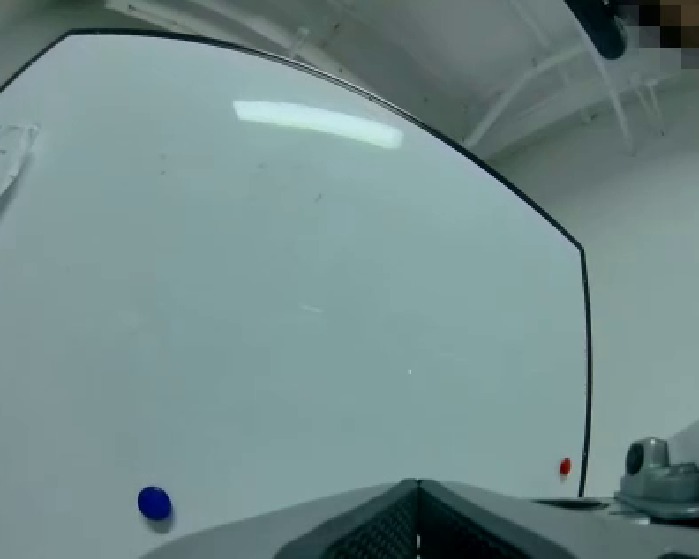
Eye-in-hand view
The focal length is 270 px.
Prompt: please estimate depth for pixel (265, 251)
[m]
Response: About 0.266 meters

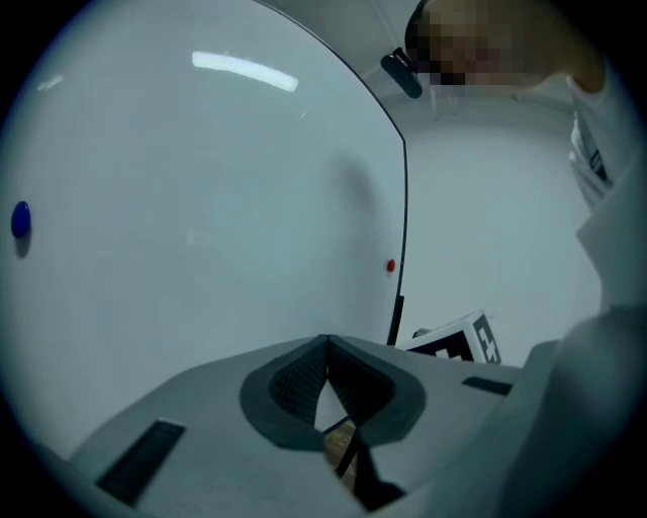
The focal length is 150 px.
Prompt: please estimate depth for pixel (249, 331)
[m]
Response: About 0.133 meters

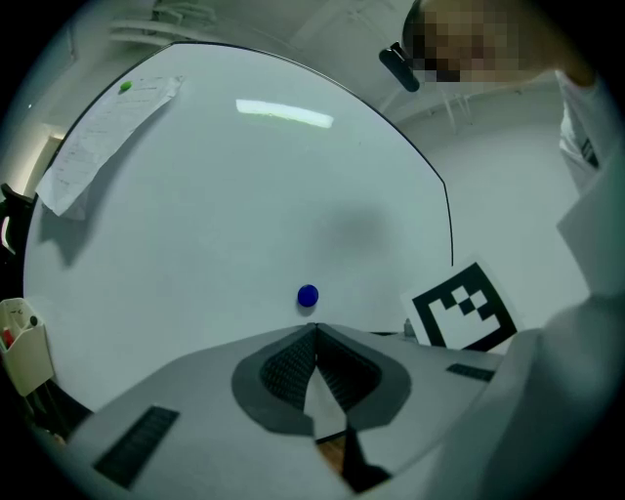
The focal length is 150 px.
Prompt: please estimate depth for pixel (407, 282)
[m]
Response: About 0.296 meters

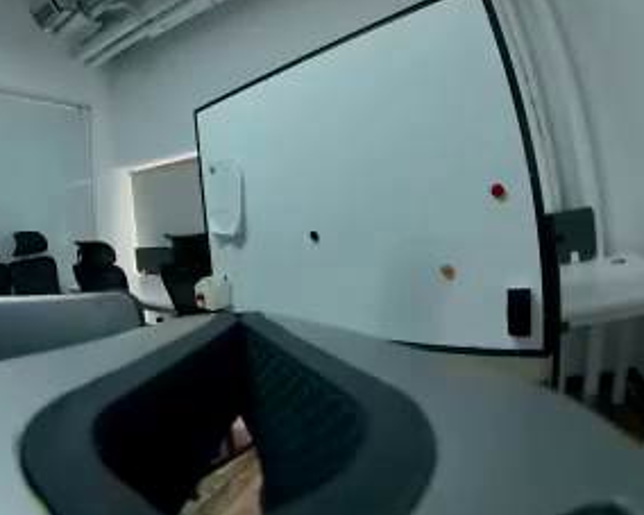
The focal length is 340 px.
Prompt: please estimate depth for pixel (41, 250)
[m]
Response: About 2.033 meters

